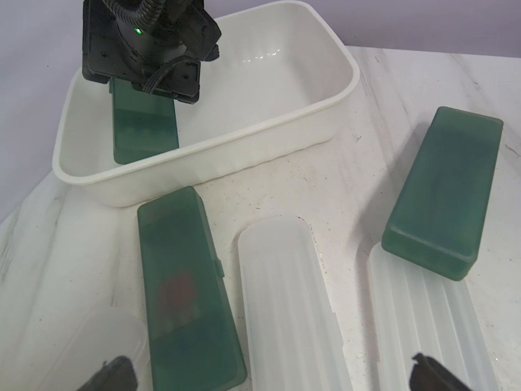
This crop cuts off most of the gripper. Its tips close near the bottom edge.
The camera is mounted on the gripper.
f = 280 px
fingertips to the white box at pixel 264,140 under 600 mm? (Y/N) Y
